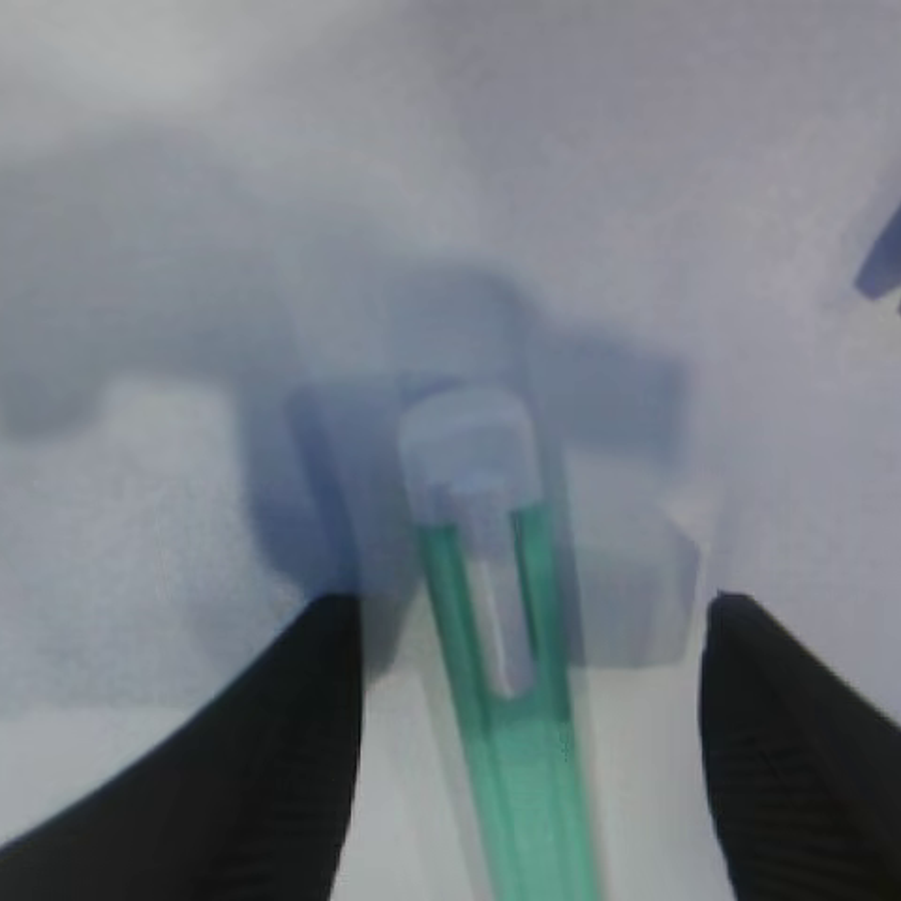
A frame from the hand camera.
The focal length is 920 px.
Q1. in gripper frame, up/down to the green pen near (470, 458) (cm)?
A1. 3.2 centimetres up

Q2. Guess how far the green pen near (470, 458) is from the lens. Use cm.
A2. 10.2 centimetres

